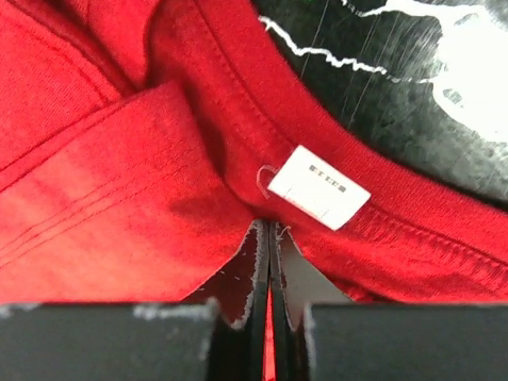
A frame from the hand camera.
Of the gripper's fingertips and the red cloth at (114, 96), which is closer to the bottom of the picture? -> The gripper's fingertips
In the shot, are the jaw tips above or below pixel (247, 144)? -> Below
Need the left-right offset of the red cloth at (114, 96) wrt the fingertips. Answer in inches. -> Left by 1.8 inches
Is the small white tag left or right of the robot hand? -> Right
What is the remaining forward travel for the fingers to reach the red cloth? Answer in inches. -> 0.8 inches
